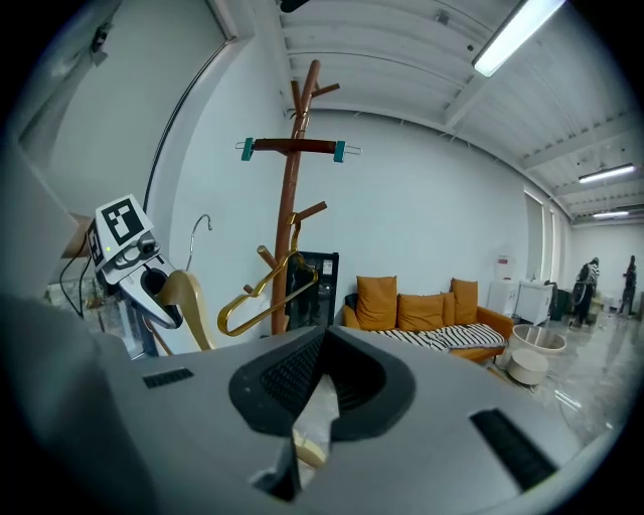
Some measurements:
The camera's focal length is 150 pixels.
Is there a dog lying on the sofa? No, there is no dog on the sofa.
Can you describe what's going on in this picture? A wide-angle view from a gripper shows a wooden coat stand with a gold hanger on it, while another robotic gripper on the left is near a wooden hanger. Behind them is a bright room with white walls, a shiny floor and an orange sofa with cushions and a black-and-white striped cloth. Dark-clothed figures stand farther back on the right, under long ceiling lights.
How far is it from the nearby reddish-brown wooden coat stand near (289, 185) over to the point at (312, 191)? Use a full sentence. The nearby reddish-brown wooden coat stand near (289, 185) and the point at (312, 191) are 127 centimetres apart.
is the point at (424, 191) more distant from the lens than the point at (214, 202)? yep
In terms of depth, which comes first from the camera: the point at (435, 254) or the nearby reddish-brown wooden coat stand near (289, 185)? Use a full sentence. Between the point at (435, 254) and the nearby reddish-brown wooden coat stand near (289, 185), the one more in the foreground is the nearby reddish-brown wooden coat stand near (289, 185).
